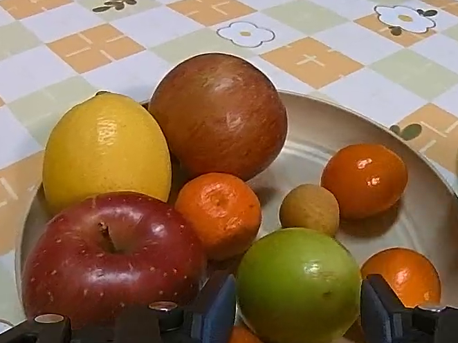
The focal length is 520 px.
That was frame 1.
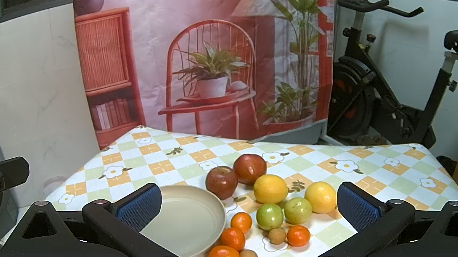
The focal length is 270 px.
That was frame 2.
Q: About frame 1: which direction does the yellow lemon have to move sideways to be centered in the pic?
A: right
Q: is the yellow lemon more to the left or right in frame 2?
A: right
